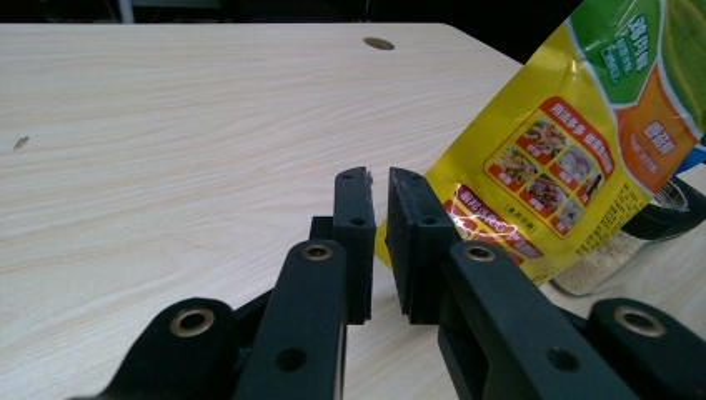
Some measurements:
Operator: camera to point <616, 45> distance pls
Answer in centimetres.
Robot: 13.3cm
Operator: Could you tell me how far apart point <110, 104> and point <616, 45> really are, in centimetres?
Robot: 35.0cm
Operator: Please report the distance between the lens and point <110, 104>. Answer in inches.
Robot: 12.0in
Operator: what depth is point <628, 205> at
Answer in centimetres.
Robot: 15.3cm
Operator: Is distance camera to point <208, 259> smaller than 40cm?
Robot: Yes
